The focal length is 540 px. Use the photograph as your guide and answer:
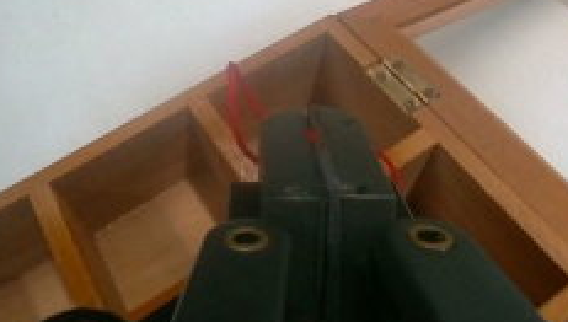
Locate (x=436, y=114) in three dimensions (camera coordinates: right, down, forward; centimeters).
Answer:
(5.3, -1.7, 19.0)

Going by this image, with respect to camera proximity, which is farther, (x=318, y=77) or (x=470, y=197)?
(x=318, y=77)

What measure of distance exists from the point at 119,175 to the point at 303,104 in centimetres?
8.8

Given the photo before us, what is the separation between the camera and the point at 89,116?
253 mm

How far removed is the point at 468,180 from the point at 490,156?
1.2cm

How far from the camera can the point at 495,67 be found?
0.26 meters

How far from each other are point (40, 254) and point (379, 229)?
0.17 meters

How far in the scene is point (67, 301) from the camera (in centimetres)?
20.9

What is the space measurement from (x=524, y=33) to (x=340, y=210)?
0.764 ft

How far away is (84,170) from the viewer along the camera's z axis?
0.610ft

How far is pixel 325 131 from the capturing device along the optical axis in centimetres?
10.9

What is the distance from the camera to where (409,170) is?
18.9cm

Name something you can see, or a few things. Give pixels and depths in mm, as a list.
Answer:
- wooden box [45,234]: 170 mm

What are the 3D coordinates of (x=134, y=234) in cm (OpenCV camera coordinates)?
(-6.2, 3.0, 22.1)

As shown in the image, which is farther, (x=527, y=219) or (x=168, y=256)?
(x=168, y=256)

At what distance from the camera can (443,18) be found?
227mm

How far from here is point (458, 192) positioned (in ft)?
0.61
